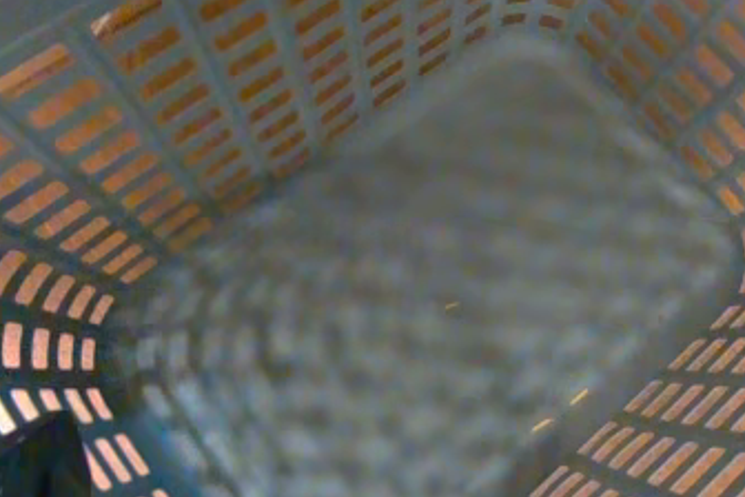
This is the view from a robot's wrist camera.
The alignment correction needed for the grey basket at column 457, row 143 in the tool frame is 0.006 m to the right and 0.105 m down.
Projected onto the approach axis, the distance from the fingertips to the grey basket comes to 0.365 m.
